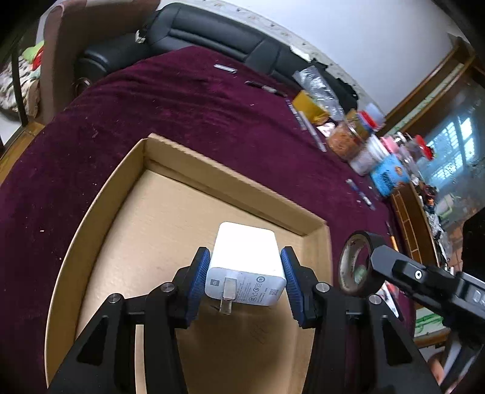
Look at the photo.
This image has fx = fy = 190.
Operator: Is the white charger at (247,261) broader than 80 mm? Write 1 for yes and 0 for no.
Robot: 0
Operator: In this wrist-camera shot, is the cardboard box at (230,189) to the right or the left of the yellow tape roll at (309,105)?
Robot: Left
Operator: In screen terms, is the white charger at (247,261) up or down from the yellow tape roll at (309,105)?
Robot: Down
